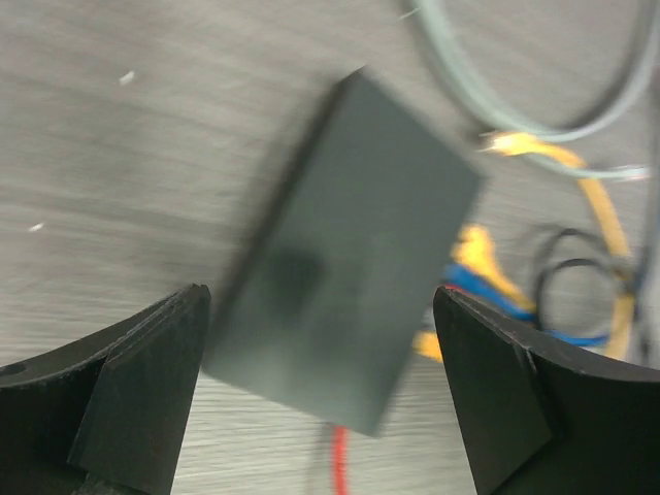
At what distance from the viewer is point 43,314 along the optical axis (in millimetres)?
167

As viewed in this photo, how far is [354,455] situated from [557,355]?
0.634ft

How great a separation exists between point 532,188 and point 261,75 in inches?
8.16

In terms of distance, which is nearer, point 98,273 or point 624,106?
point 98,273

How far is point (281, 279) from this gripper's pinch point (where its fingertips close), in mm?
37

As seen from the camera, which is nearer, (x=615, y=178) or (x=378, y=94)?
(x=378, y=94)

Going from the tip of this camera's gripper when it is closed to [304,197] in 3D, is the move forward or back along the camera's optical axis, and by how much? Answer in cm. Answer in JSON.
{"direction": "forward", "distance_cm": 3.4}

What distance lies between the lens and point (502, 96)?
0.270 m

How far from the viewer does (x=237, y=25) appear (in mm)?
190

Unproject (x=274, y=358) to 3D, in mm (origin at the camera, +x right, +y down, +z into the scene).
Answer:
(-25, 49, 182)

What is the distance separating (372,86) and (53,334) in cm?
18.2

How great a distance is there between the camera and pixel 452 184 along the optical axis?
22.3cm

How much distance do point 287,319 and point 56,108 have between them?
0.423 feet

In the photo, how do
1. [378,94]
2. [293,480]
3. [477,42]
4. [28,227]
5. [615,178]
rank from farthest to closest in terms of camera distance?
[615,178] → [477,42] → [293,480] → [378,94] → [28,227]

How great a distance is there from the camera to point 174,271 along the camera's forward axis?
0.188m

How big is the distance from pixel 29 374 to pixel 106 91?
5.43 inches

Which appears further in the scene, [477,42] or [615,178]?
[615,178]

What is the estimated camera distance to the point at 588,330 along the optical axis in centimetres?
33.9

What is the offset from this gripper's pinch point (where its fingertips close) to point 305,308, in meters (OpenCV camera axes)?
(-0.008, 0.009, 0.038)

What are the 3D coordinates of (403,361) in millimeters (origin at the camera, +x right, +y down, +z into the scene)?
(38, 59, 214)

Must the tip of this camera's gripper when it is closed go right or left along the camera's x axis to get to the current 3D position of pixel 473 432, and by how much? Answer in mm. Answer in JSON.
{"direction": "right", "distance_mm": 43}

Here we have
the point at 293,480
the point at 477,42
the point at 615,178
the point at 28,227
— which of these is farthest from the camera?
the point at 615,178

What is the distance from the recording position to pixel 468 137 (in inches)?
10.24

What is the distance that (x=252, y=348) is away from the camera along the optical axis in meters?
0.177

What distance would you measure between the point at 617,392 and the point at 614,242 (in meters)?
0.351

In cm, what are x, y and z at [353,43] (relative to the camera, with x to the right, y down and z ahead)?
(1.2, -11.1, 21.8)

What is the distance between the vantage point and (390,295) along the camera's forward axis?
20.8cm
